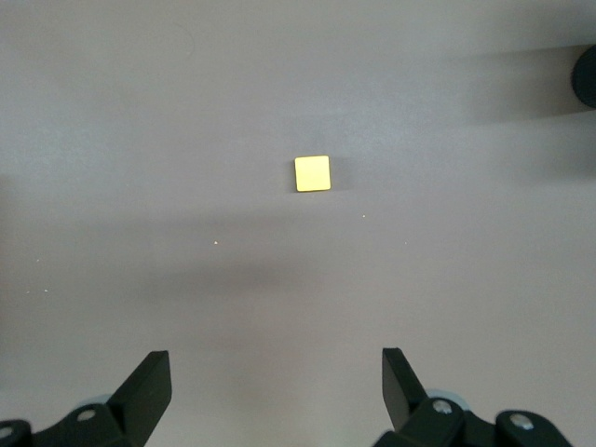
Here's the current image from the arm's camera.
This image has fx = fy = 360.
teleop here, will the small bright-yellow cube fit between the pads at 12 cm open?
Yes.
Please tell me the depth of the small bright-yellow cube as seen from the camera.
Depth: 53.3 cm.
